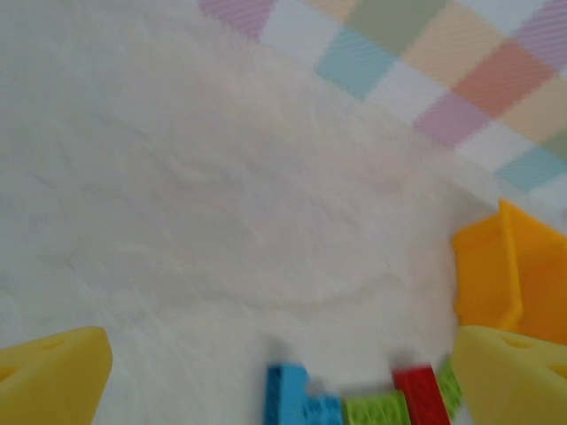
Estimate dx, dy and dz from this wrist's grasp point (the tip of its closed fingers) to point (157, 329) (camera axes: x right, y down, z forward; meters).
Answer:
(-0.094, 0.054, 0.172)

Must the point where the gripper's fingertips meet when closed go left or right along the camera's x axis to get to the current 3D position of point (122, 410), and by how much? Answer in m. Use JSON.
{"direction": "left", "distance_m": 0.107}

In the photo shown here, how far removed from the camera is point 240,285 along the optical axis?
0.309 m

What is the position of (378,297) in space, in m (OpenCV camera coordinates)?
(0.106, 0.089, 0.368)

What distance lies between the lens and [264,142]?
0.397 metres

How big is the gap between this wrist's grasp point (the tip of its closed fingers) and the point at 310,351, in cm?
23.5

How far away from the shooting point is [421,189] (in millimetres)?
482

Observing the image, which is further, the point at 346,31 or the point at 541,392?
the point at 346,31

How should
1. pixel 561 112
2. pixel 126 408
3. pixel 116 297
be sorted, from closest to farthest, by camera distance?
1. pixel 126 408
2. pixel 116 297
3. pixel 561 112

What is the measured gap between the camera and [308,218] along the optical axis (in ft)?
1.231

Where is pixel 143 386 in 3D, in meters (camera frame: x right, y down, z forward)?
(-0.096, 0.123, 0.245)

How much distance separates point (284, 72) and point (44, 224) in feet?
1.124

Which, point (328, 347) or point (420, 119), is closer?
point (328, 347)

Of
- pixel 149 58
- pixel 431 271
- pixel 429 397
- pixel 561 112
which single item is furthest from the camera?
pixel 561 112

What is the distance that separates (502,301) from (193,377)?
1.015ft

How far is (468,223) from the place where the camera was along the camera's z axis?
1.620 ft

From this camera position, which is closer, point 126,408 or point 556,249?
point 126,408

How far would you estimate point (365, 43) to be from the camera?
45.1 centimetres

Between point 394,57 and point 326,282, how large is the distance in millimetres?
316

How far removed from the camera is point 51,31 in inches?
13.49

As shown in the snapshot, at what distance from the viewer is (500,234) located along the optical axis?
1.293ft

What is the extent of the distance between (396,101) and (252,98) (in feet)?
0.740

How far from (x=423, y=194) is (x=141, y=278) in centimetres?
37.8

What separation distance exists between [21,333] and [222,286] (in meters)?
0.144

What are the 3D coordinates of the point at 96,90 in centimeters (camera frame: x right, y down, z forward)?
(-17.7, -11.9, 33.4)

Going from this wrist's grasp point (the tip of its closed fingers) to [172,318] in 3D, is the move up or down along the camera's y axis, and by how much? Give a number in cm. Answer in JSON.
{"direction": "down", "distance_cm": 4.7}

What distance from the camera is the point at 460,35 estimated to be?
42.1 centimetres
